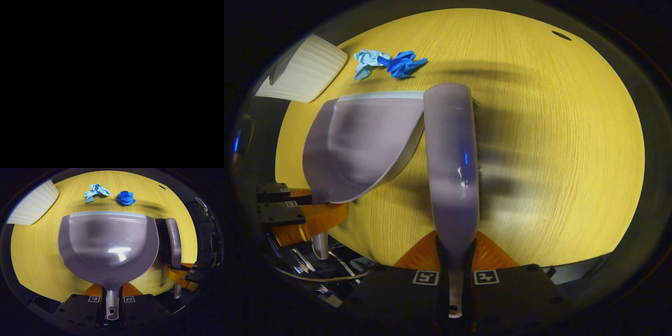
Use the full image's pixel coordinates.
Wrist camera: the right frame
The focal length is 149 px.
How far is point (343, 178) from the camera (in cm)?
19.0
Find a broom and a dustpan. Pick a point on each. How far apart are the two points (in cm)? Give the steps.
Broom: pixel (450, 162), depth ≈ 9.6 cm
Dustpan: pixel (361, 139), depth ≈ 18.1 cm
Difference across the image ≈ 13.6 cm
Depth difference = 18.1 - 9.6 = 8.5 cm
Total distance = sqrt(difference across the image^2 + depth difference^2) = sqrt(13.6^2 + 8.5^2) = 16.0 cm
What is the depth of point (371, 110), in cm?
17.5
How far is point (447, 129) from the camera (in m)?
0.095
